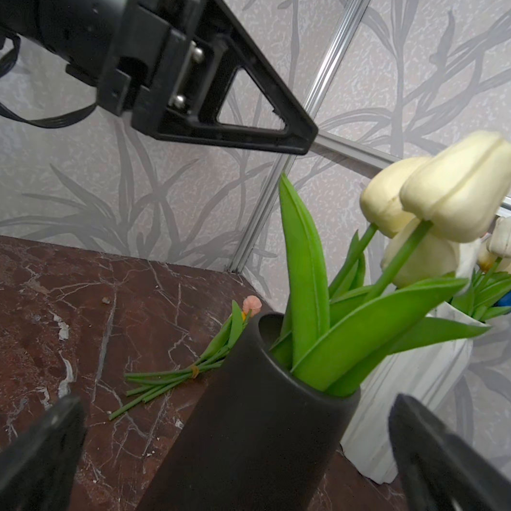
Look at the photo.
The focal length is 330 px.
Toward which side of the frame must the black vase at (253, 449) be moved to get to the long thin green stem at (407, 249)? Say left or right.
right
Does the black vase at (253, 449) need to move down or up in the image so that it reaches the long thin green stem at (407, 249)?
up
